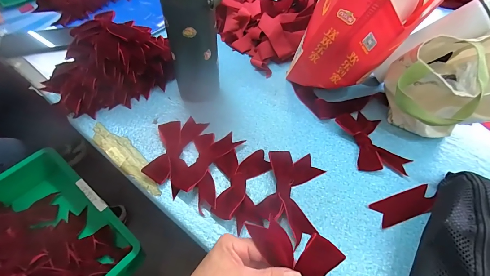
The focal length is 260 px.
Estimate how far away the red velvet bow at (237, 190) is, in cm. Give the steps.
Edges: (244, 159), (238, 235)
Real span ≈ 11.7 cm
Apparent span = √((244 − 238)² + (235 − 159)²) = 76 px
Distance = focal length × real span ÷ apparent span = 260 × 11.7 ÷ 76 = 40.0 cm
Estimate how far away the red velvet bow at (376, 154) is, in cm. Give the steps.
Edges: (357, 114), (406, 176)
Real span ≈ 14.2 cm
Apparent span = √((406 − 357)² + (176 − 114)²) = 79 px
Distance = focal length × real span ÷ apparent span = 260 × 14.2 ÷ 79 = 46.7 cm
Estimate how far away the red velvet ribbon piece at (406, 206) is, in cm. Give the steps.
Edges: (368, 207), (427, 184)
Real span ≈ 9.7 cm
Apparent span = √((427 − 368)² + (207 − 184)²) = 63 px
Distance = focal length × real span ÷ apparent span = 260 × 9.7 ÷ 63 = 40.0 cm
